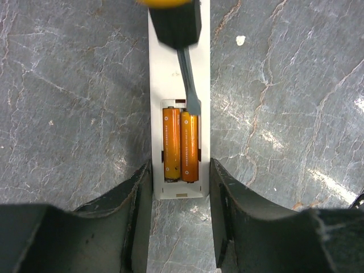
Measured left/right from the fingertips, the remote control @ (162, 74) sits 1 cm to the left.
Seen from the camera, the remote control @ (162, 74) lies at a depth of 13 cm.
